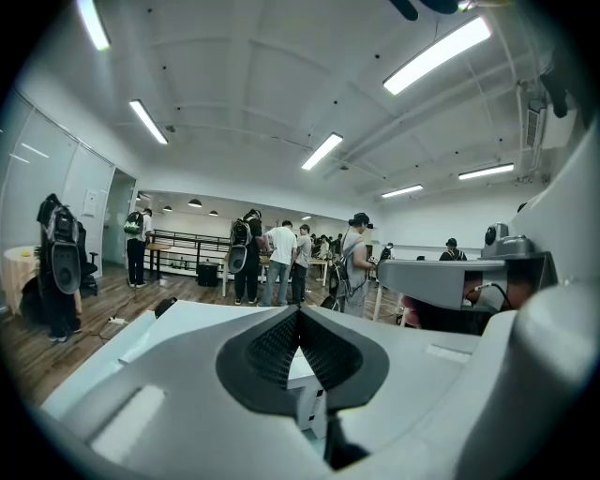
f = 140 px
distance from camera to the surface at [323, 130] - 257 centimeters.
farther of the surface at [373, 238] and the surface at [277, 185] - The surface at [373, 238].
range to the surface at [178, 218] - 488 centimeters.
the surface at [323, 130] / the surface at [277, 185] distance - 192 centimeters.
the surface at [223, 318] z-depth - 30 centimeters.
shallower of the surface at [248, 287] and the surface at [412, 173] - The surface at [248, 287].
